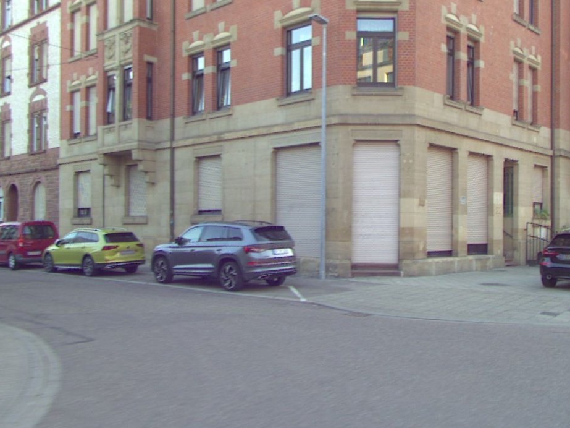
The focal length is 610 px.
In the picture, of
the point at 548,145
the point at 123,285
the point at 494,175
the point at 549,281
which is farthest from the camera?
the point at 548,145

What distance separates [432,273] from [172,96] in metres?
11.2

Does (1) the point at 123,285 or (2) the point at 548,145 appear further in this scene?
(2) the point at 548,145

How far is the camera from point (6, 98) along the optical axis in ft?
106

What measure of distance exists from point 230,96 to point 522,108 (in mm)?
11013

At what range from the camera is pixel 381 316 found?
1100 centimetres

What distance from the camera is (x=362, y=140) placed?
17.9m

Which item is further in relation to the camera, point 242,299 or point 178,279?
point 178,279

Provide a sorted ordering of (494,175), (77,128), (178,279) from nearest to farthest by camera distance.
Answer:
(178,279), (494,175), (77,128)

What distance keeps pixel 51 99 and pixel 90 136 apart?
4234 mm

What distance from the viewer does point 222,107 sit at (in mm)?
20999

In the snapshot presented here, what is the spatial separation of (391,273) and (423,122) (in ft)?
14.1

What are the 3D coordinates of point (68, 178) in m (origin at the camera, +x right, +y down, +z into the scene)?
(-10.00, -1.57, 27.74)

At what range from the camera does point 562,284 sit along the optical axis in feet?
50.2

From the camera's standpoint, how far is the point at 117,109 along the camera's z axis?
23408mm

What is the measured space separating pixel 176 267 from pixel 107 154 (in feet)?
31.7

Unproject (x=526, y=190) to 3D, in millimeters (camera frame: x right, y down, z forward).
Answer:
(8914, -821, 23244)

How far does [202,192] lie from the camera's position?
71.8ft

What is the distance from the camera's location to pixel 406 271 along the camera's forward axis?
17.6m

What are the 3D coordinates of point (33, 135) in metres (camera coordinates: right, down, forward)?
(-12.78, -3.85, 30.52)

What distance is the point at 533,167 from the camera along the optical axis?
2363 cm

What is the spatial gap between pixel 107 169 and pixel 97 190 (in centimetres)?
208

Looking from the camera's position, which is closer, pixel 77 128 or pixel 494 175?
pixel 494 175
